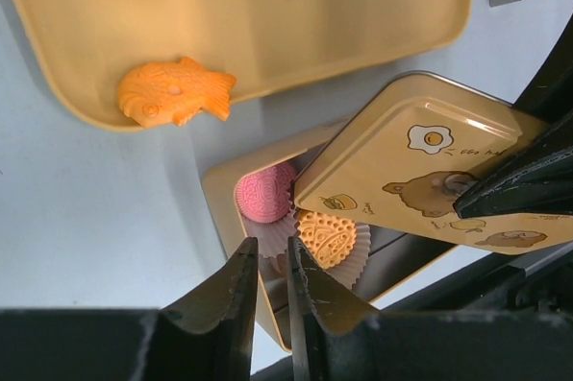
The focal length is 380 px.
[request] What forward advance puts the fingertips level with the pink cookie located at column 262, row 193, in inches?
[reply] Approx. 2.7 in.
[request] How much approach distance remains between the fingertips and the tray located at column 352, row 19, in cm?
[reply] 18.1 cm or so.
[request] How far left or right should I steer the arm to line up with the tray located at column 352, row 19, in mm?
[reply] Best guess: 56 mm right.
